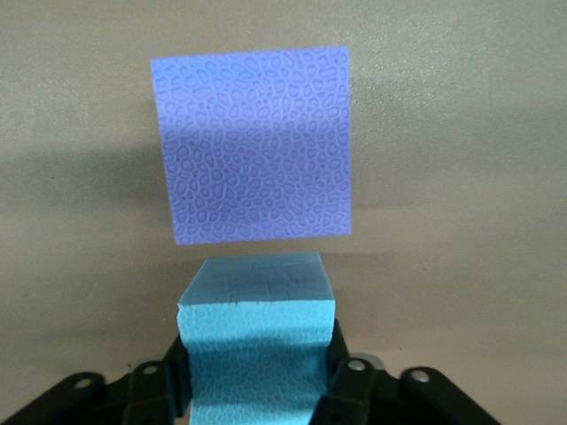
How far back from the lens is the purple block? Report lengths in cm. ~10.3 cm.
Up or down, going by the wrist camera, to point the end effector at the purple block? Up.
